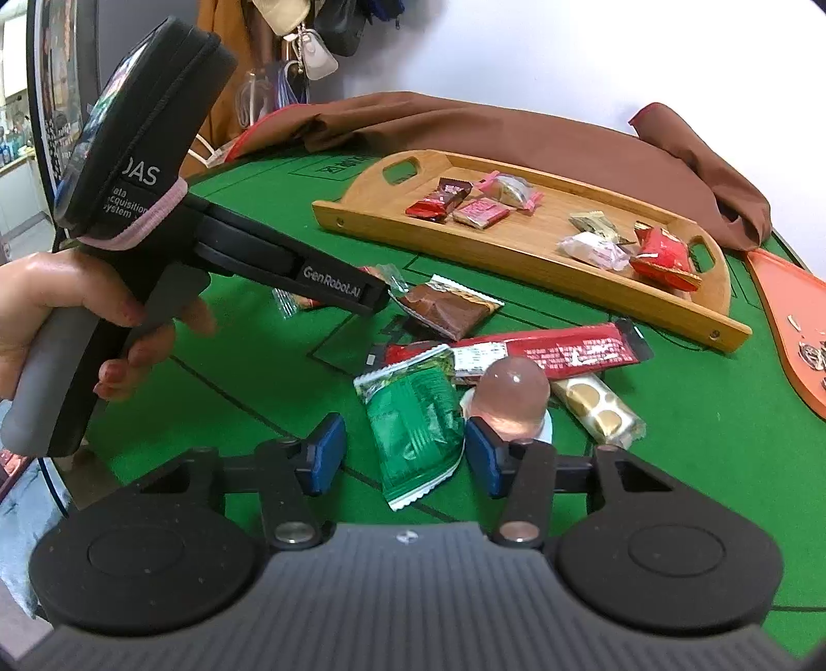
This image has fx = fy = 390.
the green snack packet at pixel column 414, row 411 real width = 4 cm
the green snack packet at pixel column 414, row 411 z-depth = 15 cm
